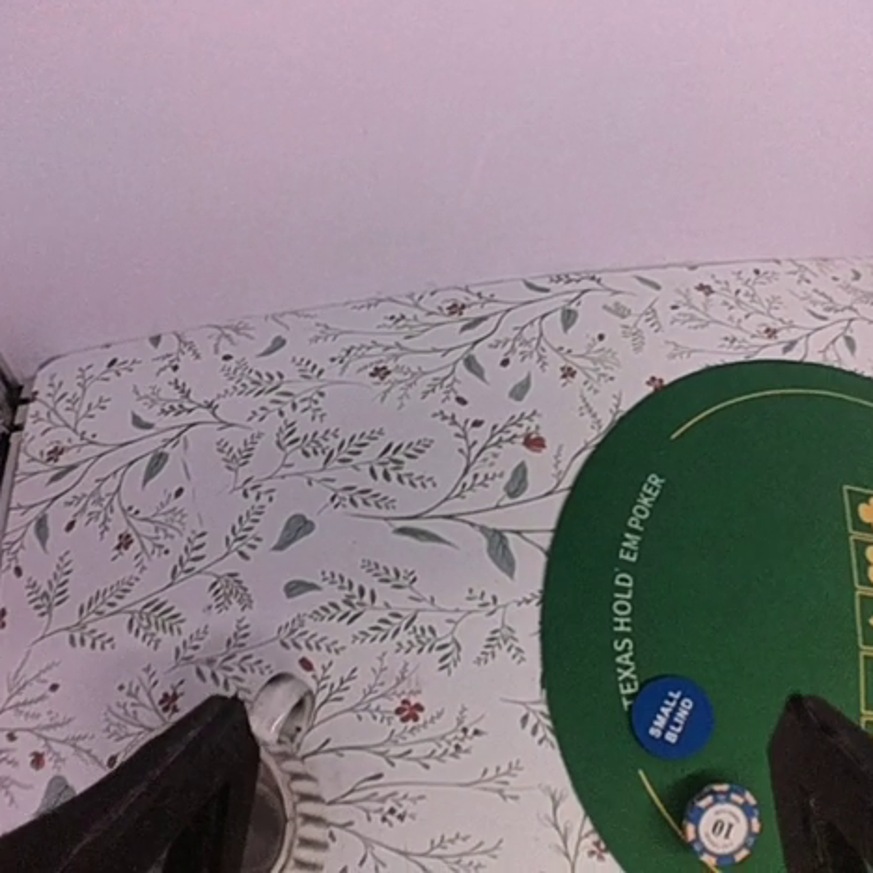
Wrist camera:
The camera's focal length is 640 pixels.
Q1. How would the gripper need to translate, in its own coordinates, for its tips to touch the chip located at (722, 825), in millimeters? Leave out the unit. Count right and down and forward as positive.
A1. [+108, +217, +90]

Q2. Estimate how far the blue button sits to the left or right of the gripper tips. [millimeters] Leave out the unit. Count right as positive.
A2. +90

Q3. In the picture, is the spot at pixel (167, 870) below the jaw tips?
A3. yes

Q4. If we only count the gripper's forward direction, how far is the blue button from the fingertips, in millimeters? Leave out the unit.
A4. 158

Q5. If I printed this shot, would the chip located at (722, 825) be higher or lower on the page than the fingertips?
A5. lower

